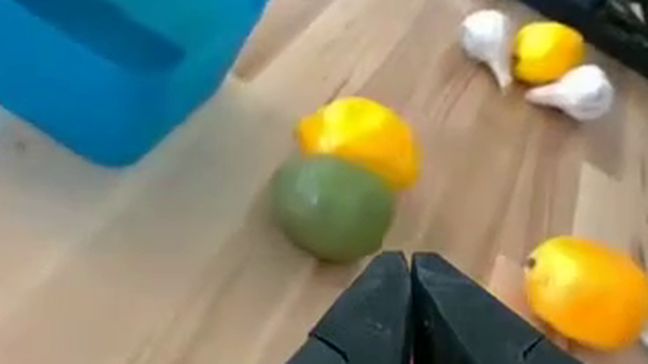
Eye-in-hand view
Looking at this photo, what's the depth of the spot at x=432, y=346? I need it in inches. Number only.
3.3

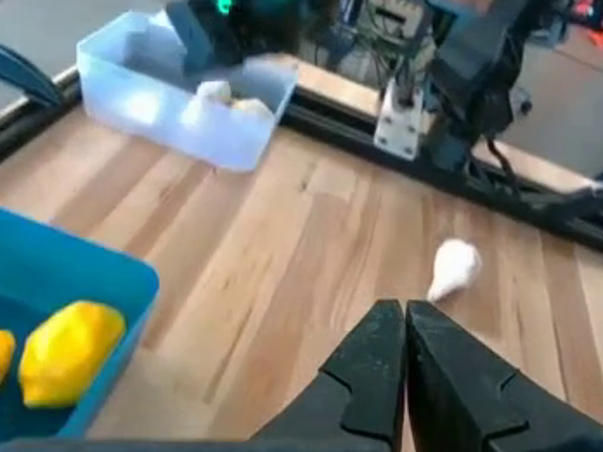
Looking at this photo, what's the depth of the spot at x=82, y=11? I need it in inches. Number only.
103.0

